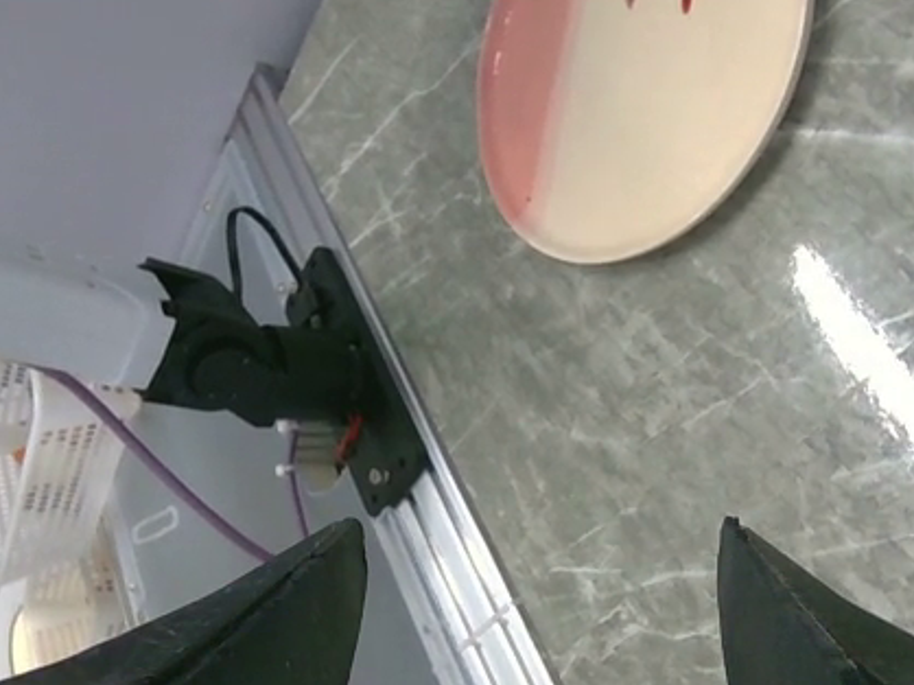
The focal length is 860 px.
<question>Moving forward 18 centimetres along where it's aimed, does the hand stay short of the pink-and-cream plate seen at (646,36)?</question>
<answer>yes</answer>
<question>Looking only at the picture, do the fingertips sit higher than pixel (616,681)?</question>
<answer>yes</answer>
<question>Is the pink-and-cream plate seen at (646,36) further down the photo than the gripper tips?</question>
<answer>no</answer>
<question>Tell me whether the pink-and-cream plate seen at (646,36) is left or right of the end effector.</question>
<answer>right</answer>
